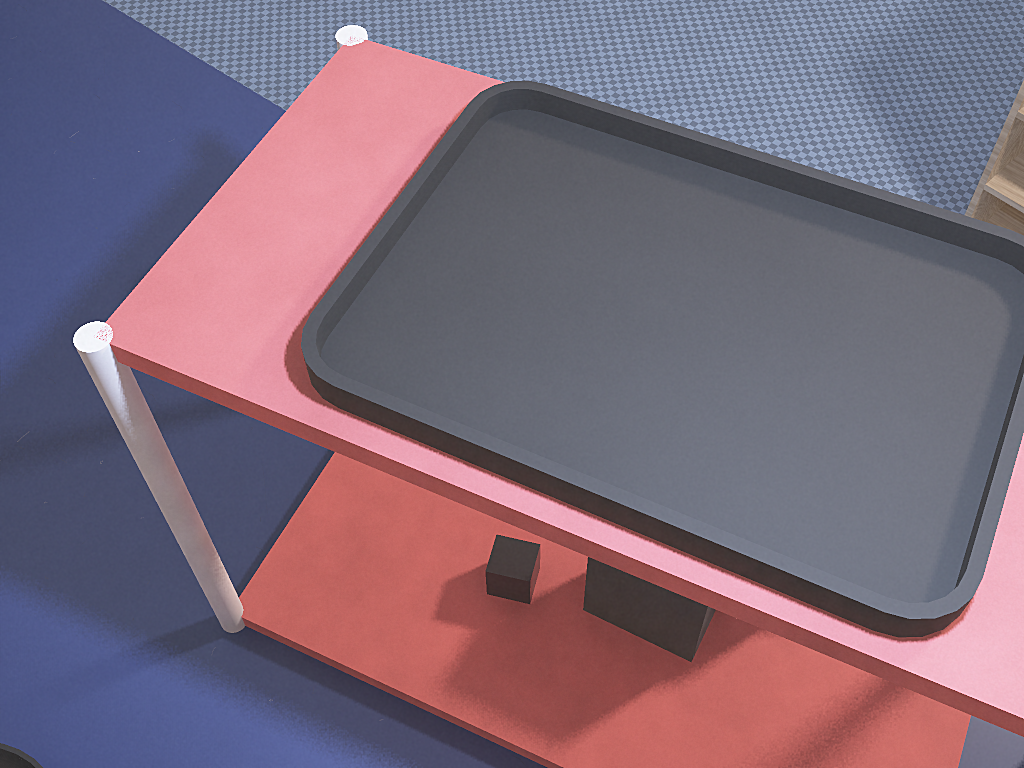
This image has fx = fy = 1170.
The block seen at (513, 569) is it farther from camera than the tray seen at (697, 349)?
yes
Which one is more distant from the lens: the point at (481, 179) or the point at (865, 176)?
The point at (865, 176).
Depth to the point at (587, 248), please. Round it.
54 cm from the camera.
Is the point at (710, 364) set back farther from the camera than the point at (507, 109)?
no
What's the distance between the point at (481, 179) and the tray seen at (697, 349)? Round it.
Estimated: 14 cm.
